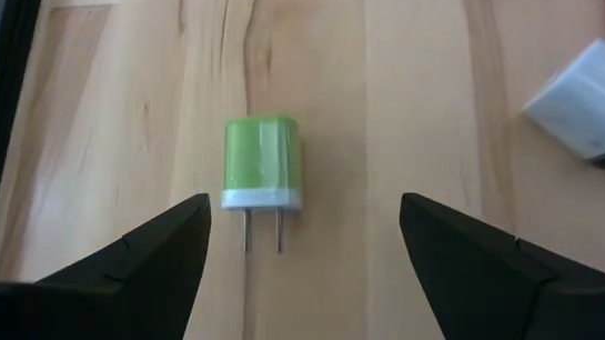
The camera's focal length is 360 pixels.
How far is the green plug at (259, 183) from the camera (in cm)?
12.9
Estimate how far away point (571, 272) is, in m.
0.061
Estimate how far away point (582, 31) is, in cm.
14.5
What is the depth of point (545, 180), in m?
0.135
